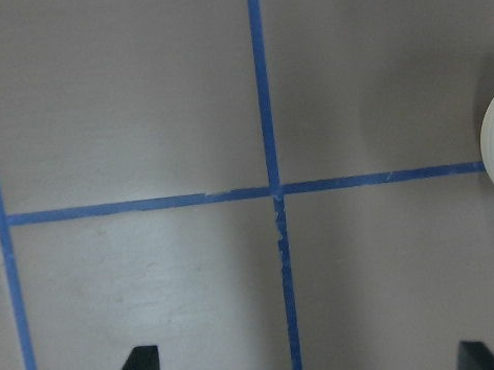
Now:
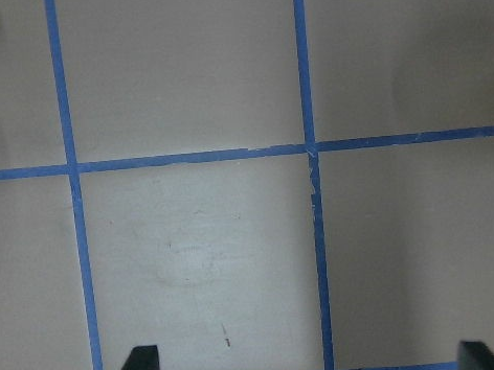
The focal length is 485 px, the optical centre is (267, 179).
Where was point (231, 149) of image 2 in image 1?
[187, 195]
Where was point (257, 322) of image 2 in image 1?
out of view
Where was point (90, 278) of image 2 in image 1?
[29, 343]
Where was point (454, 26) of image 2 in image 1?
[428, 56]
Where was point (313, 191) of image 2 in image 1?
[280, 237]
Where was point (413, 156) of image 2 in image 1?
[386, 196]
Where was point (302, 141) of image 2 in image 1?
[266, 184]
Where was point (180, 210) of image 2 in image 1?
[131, 263]
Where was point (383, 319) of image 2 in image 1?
[355, 367]
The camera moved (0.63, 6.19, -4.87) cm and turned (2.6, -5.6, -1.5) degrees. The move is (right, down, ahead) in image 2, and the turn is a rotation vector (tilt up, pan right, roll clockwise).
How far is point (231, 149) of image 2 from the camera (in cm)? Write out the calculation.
In image 1: (187, 195)
Lens distortion: small
Corrected for the turn = (187, 195) rotated by (-2.6, 5.6, 1.5) degrees = (234, 215)
Shift in y = 215 - 149 = 66 px
Pixels from centre = 215 - 179 = 36 px
Depth = (focal length * move down - pixels from centre * move ahead) / shift = (485 * 6.19 - 36 * (-4.87)) / 66 = (3002.15 - (-175.32)) / 66 = 3177.47 / 66 = 48.1 cm
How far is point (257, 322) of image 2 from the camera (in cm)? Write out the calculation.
In image 1: out of view, so can't triangulate
Estimated depth: about 50.5 cm
